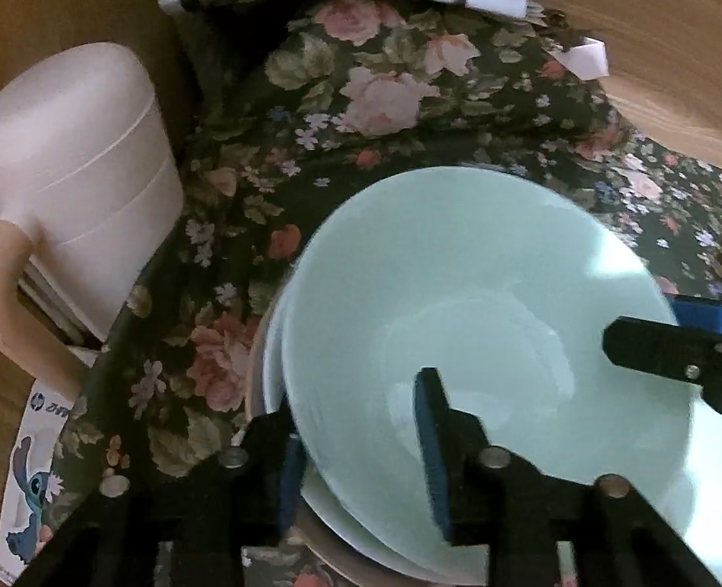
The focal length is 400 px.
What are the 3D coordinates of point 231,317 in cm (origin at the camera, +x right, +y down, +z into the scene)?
(-6.8, 1.3, 20.3)

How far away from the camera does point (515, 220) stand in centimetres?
15.2

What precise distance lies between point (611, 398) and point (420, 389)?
0.082m

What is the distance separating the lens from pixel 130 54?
0.370 ft

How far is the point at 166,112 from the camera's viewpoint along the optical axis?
0.741 feet

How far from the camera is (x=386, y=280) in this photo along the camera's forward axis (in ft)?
0.459

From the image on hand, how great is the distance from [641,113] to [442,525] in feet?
1.586

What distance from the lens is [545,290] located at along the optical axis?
15.5 cm

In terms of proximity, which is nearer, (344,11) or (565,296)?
(565,296)

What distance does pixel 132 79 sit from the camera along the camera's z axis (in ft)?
0.358

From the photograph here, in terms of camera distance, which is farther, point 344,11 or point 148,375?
point 344,11

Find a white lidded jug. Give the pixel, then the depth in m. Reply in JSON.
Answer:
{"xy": [74, 183], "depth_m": 0.103}

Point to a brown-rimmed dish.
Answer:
[360,574]

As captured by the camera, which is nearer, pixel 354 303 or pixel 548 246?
pixel 354 303

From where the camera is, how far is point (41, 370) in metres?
0.113

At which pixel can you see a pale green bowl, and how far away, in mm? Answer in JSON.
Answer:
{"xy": [466, 283], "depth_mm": 155}

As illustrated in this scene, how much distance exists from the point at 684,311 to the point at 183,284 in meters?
0.216

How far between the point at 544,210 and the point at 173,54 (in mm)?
256

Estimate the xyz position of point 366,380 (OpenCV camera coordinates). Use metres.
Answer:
(0.002, 0.028, 0.130)

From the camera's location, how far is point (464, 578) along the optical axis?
73 mm
